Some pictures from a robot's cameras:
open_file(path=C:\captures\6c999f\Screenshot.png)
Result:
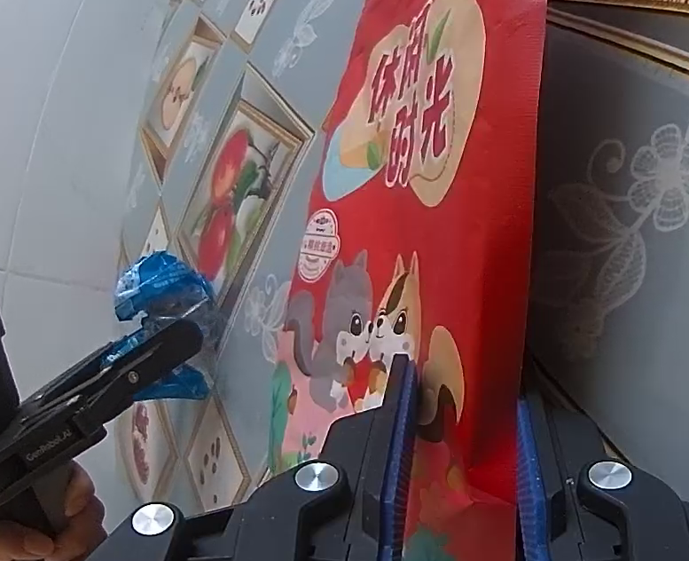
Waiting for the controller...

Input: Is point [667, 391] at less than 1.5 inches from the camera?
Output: nope
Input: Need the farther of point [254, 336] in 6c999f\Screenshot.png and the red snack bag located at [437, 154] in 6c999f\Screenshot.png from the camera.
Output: point [254, 336] in 6c999f\Screenshot.png
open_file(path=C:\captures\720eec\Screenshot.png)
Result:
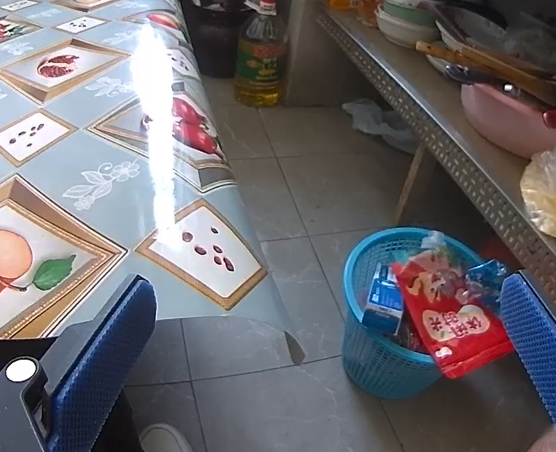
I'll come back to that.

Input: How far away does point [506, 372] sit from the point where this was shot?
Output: approx. 28.2 inches
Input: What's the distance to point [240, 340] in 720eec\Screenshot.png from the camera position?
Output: approx. 29.4 inches
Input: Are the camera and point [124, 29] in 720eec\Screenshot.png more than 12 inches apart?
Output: yep
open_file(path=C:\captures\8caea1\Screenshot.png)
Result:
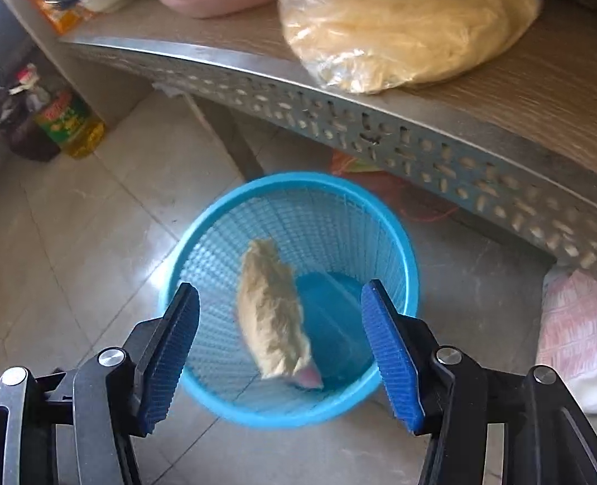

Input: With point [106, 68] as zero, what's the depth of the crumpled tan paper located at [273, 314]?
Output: approx. -17.6 inches
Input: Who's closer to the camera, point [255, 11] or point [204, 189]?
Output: point [255, 11]
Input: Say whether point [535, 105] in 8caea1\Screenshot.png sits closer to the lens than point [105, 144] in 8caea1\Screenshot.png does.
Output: yep
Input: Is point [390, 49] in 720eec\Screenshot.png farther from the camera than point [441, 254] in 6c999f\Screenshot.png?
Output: yep
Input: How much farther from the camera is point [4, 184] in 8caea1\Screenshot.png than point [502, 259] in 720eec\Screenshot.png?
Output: 14.0 inches
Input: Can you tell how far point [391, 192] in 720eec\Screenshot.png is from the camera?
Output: approx. 42.9 inches
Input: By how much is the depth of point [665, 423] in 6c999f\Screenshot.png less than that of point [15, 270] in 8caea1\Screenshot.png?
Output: 27.3 inches
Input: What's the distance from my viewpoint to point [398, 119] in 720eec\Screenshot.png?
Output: approx. 48.1 inches
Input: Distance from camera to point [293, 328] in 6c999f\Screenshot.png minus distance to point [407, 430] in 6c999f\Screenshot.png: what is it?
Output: approx. 3.6 inches
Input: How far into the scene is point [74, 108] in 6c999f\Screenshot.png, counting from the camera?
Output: approx. 21.5 inches
